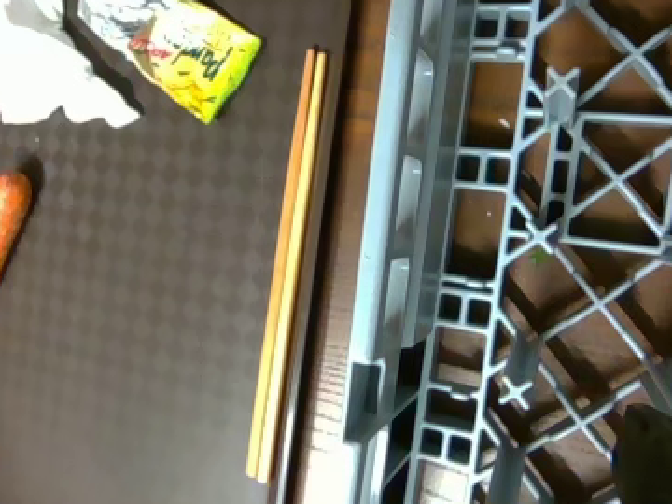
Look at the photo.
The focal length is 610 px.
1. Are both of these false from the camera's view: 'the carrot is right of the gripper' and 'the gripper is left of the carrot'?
Yes
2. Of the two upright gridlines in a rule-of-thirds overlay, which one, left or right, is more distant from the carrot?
Right
